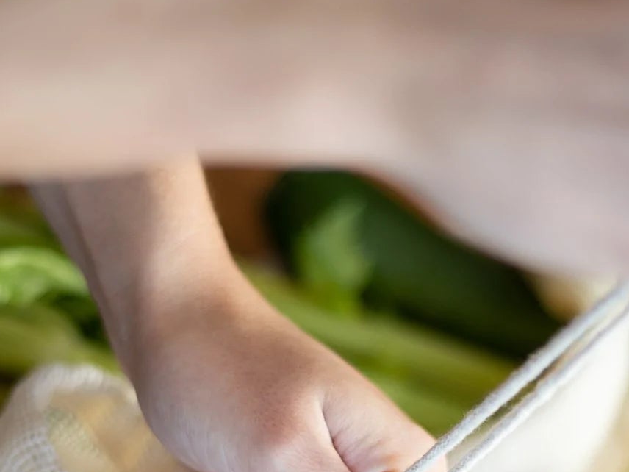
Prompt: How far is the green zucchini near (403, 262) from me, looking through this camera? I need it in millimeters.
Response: 847 mm.

